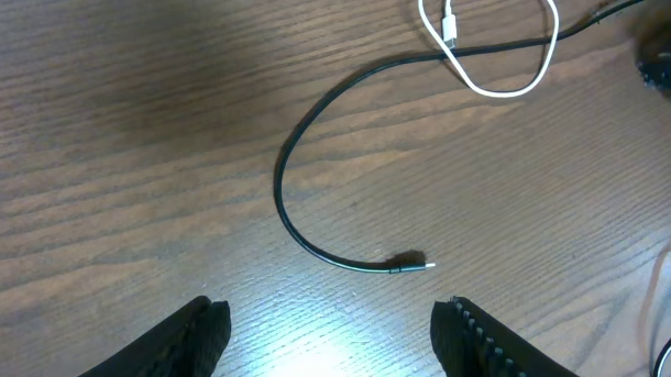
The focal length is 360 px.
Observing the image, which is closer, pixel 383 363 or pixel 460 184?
pixel 383 363

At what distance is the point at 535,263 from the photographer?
0.916 feet

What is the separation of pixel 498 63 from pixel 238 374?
29.5 cm

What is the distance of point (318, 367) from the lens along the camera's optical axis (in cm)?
23.4

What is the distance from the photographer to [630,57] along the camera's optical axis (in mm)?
317

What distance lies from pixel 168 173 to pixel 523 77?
0.28 metres

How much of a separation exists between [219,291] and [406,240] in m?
0.13

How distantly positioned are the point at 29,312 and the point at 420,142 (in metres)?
0.27

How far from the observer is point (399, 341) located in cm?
24.8

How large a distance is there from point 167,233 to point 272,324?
3.44 inches

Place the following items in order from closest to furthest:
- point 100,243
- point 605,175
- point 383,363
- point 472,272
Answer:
point 100,243 → point 383,363 → point 472,272 → point 605,175

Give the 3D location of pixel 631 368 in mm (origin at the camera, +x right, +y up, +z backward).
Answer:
(247, -150, -295)

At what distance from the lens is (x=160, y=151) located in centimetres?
22.0

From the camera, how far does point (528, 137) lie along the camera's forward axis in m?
0.29

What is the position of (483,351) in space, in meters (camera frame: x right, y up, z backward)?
(0.031, -0.034, -0.074)

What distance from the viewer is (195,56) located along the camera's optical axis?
0.751ft

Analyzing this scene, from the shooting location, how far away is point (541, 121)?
29.0cm

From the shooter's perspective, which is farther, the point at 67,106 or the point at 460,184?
the point at 460,184

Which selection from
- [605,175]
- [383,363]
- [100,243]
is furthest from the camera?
[605,175]

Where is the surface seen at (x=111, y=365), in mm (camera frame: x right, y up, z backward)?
(-38, -30, -60)

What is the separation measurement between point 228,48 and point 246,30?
0.02 meters

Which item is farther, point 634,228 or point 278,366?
point 634,228

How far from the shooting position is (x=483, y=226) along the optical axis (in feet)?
0.89
